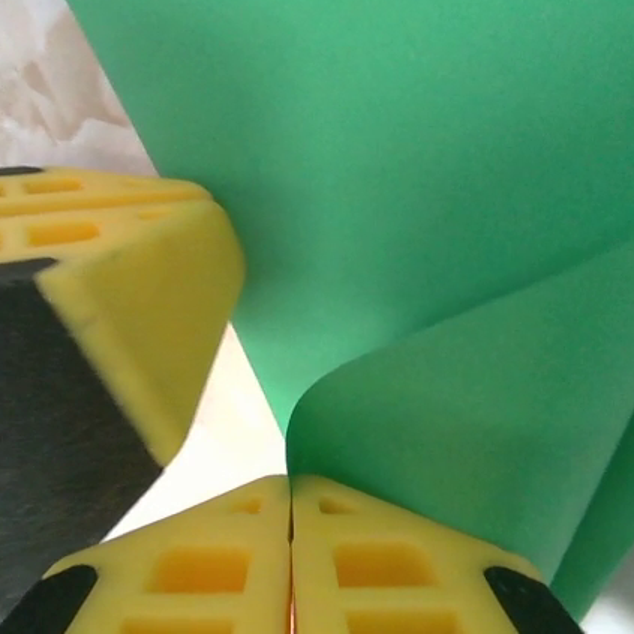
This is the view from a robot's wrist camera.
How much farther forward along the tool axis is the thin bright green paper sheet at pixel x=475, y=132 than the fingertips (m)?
0.006 meters
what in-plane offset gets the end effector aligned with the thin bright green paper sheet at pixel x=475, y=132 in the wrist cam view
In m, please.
Right: 0.023 meters, up: 0.057 meters
